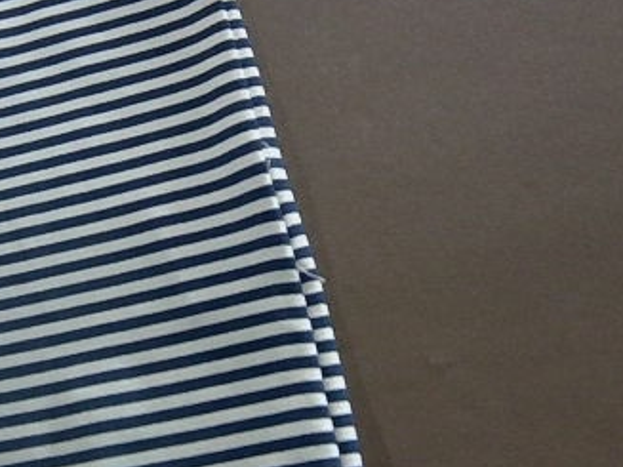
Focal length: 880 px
From this vantage point, how far off is pixel column 378, row 56, in millimetres?
Answer:
246
Find the distance between pixel column 126, row 283 and the camera. (in millimetres)
Answer:
234
Depth of pixel column 292, row 323 from the viewer, in millimetres?
Answer:
225
